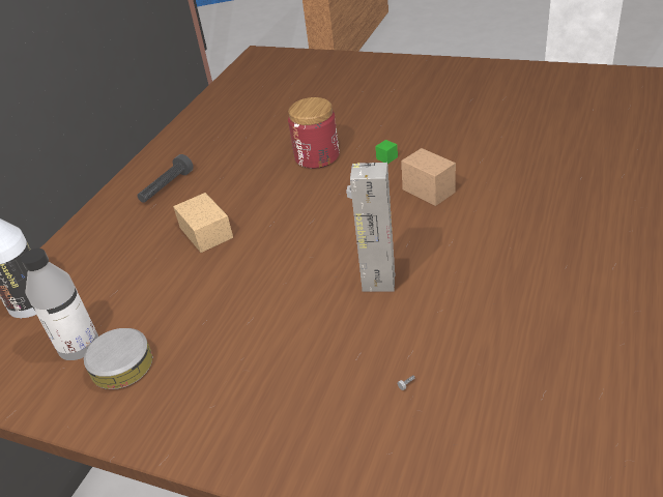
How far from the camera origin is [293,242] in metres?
1.099

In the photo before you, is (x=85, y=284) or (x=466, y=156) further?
(x=466, y=156)

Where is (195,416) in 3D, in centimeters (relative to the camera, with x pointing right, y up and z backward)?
(-17.1, -21.1, -85.3)

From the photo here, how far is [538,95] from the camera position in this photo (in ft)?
4.521

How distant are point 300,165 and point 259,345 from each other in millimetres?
438

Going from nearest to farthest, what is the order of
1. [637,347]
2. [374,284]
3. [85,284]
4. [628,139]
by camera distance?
[637,347] < [374,284] < [85,284] < [628,139]

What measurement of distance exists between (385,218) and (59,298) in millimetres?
439

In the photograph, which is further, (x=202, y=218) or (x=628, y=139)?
(x=628, y=139)

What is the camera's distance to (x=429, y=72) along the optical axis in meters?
1.508

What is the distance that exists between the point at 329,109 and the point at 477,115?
32.1 centimetres

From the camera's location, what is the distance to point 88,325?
0.945 metres

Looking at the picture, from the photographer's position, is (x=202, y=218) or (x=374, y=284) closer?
(x=374, y=284)

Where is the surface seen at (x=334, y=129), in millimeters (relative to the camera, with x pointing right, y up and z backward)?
(5, 215, -1231)

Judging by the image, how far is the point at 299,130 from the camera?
3.967 ft

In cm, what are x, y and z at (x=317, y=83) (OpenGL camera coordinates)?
(-3.1, 37.1, -153.0)

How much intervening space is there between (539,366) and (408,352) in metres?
0.165

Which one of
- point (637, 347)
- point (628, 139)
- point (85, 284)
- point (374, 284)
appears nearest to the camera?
point (637, 347)

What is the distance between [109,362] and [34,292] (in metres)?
0.131

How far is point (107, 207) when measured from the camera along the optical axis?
1237 mm

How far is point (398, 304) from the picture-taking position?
37.99 inches

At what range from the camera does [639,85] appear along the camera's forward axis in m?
1.365

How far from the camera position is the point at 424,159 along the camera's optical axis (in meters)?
1.133

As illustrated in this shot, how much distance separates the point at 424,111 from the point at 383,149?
0.201 metres
